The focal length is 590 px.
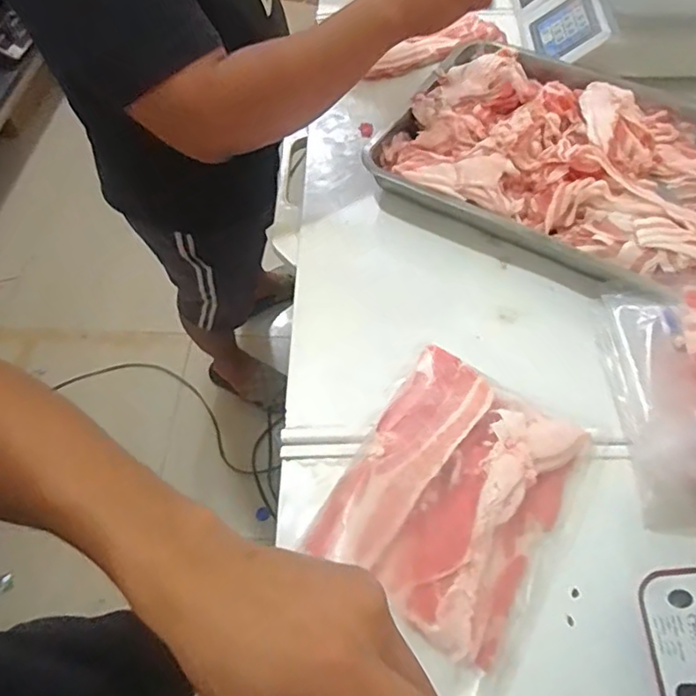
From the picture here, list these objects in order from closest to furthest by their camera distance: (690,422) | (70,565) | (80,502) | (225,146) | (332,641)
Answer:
(332,641), (80,502), (690,422), (225,146), (70,565)

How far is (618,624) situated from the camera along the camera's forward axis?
0.461 m

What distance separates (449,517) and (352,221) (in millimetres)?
367

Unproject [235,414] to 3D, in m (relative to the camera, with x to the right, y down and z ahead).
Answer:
(-0.317, 0.184, 1.679)

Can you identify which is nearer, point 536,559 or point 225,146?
point 536,559

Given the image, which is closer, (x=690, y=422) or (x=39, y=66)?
(x=690, y=422)

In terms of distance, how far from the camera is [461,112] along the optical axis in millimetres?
698

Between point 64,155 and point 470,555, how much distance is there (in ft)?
7.019

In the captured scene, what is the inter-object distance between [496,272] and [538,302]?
0.059m

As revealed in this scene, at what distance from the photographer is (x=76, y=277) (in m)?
2.004

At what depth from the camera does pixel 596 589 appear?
1.573 feet

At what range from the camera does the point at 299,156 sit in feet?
2.580

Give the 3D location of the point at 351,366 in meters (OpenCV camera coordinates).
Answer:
(0.003, 0.018, 0.606)

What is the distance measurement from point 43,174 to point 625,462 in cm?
213.7

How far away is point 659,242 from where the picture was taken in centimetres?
61.2

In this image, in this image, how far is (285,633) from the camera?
0.250 metres

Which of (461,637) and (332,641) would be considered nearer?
(332,641)

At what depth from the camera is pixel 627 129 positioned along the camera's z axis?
0.681m

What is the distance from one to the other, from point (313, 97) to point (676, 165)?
17.83 inches

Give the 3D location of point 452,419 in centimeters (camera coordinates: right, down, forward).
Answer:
(9.1, 6.2, 52.9)

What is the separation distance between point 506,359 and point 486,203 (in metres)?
0.176

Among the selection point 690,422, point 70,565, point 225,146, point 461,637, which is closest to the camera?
point 461,637

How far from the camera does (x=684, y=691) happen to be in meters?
0.414
